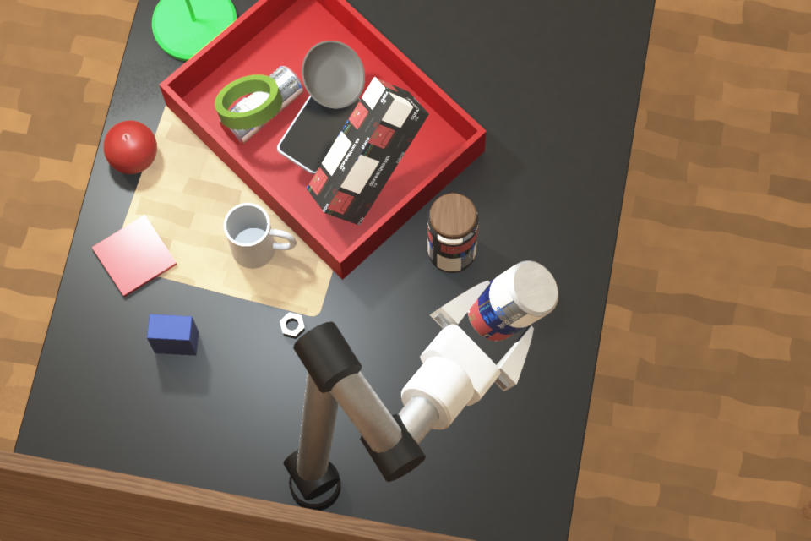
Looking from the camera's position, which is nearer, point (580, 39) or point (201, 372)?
point (201, 372)

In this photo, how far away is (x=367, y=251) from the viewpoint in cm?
251.6

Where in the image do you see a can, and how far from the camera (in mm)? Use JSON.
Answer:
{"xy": [514, 301], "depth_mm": 2103}

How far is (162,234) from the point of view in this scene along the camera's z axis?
8.378 feet

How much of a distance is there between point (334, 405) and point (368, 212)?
592mm

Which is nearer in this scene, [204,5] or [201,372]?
[201,372]

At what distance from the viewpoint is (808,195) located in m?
3.525

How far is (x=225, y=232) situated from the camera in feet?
8.034

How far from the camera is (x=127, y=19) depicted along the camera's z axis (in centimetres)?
368.4

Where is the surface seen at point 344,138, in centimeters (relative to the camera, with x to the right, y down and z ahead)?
(-9.0, -19.4, 247.7)

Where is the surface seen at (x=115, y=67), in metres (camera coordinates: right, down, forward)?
(-0.627, -0.439, 3.645)

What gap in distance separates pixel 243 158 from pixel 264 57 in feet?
0.569

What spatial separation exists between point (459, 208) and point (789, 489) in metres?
1.255

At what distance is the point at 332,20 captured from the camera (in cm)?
266.8

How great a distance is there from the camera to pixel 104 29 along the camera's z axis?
3.676 m

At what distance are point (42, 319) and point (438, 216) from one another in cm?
133.5

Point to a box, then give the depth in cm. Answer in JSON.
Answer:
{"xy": [367, 151], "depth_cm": 243.8}

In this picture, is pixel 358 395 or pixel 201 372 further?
pixel 201 372

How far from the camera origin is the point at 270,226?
2.474 m
